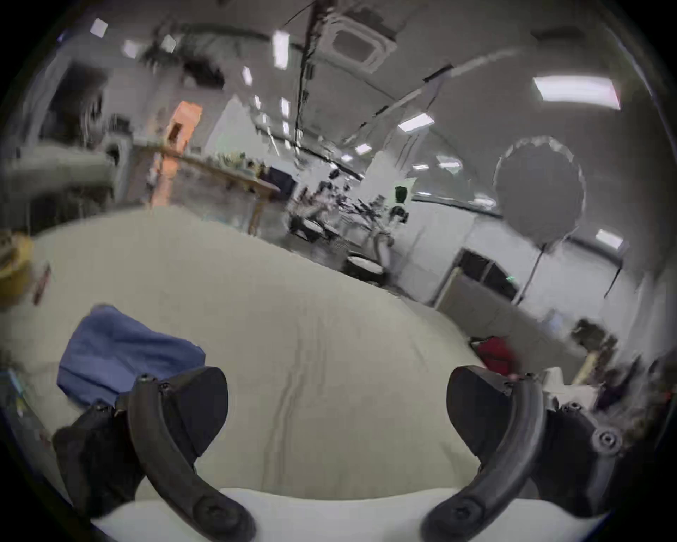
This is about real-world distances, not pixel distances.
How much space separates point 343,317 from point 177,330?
0.505 m

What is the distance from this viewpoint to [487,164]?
17.176 feet

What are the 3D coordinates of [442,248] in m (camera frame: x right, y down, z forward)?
(1.690, -0.376, 2.973)

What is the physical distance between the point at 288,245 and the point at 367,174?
4.026 meters

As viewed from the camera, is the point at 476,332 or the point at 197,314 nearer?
the point at 197,314

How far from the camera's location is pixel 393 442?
0.267m

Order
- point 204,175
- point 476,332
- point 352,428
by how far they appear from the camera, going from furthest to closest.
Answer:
point 204,175, point 476,332, point 352,428

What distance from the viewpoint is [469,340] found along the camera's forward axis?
96.5 cm

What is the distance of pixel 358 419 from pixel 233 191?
7.072 meters

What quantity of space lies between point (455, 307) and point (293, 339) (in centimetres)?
126.1

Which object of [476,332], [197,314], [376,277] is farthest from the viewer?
[376,277]

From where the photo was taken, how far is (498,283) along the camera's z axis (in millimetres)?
3729

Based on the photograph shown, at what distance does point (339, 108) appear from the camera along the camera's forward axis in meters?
6.397

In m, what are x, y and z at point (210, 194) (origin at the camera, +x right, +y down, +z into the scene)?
(-3.231, -1.939, 4.140)

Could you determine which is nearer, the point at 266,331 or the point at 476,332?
the point at 266,331

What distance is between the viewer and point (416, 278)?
3.304 meters

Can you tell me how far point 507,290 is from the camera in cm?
385.0

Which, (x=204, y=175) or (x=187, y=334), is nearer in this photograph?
(x=187, y=334)

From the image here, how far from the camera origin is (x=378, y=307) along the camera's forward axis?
92.5 cm

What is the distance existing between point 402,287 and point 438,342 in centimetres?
282.3

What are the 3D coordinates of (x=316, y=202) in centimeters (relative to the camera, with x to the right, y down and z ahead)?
(-43.2, -136.1, 377.3)

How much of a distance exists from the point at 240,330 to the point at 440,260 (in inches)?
125.00

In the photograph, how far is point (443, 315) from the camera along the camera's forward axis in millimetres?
1343
